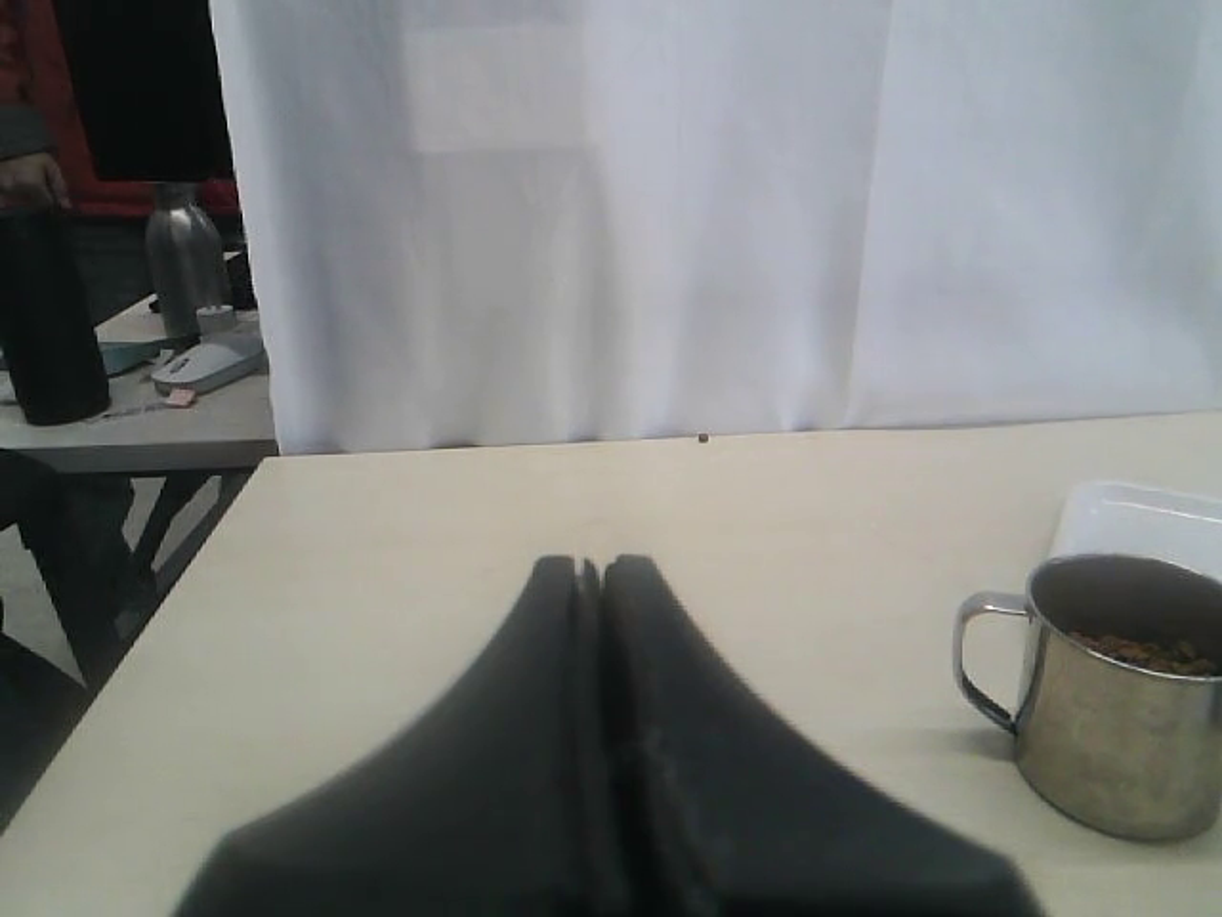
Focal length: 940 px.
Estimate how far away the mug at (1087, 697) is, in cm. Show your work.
Actual size ≈ 9.9 cm
Edge pixels: (1087, 556), (1087, 824)
Size in pixels = 824 − 556 = 268 px
Distance = focal length × actual size / size in pixels = 940 × 9.9 / 268 = 34.7 cm
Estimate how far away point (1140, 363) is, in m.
0.675
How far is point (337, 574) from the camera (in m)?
0.534
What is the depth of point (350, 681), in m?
0.448
